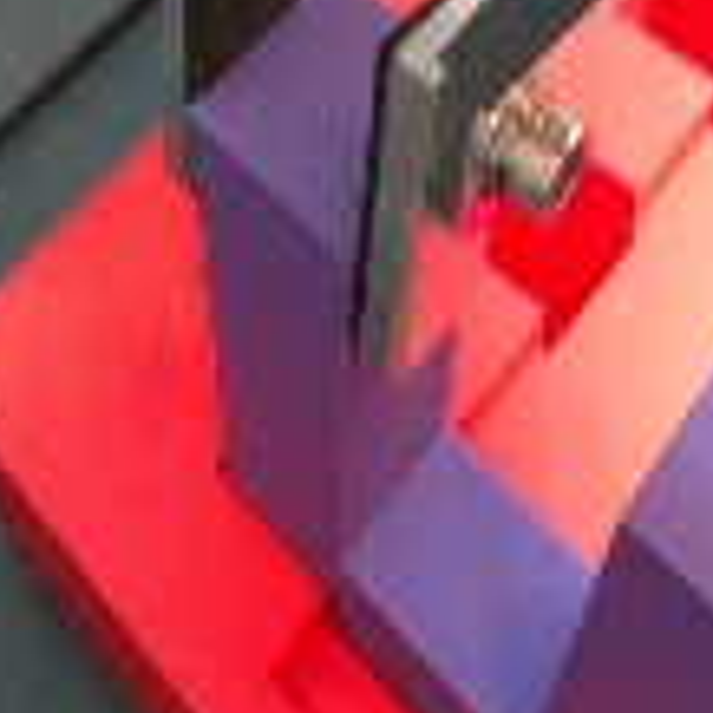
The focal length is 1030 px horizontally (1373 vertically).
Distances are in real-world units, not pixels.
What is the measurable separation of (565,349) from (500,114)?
0.113m

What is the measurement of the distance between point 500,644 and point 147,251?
10.2 centimetres

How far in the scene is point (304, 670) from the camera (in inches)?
8.06

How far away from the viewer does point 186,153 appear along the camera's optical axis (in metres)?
0.153

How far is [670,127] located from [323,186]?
0.129 meters

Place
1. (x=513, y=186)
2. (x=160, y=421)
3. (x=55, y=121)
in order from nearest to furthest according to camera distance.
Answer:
(x=513, y=186)
(x=160, y=421)
(x=55, y=121)

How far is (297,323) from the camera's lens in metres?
0.156

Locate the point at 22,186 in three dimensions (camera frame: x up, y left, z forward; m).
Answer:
(0.040, 0.105, 0.316)

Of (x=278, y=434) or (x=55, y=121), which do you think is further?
(x=55, y=121)

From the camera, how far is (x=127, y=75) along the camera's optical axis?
33.9 cm

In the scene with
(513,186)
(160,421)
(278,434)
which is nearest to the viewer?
(513,186)

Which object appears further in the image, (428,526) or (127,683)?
(127,683)

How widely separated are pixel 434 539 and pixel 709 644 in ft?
0.262

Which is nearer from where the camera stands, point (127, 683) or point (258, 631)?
point (258, 631)

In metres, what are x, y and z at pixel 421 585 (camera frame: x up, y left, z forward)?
(-0.032, -0.012, 0.193)

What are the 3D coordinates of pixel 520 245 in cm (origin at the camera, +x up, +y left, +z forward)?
(2.1, -4.2, 27.3)

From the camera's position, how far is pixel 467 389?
21.1cm

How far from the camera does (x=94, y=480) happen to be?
20.3cm

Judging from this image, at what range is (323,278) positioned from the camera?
0.144 metres

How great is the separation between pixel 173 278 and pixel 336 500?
2.69 inches

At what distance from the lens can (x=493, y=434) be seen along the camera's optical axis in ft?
0.714

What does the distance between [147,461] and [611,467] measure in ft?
0.309

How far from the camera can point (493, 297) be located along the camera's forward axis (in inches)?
8.83
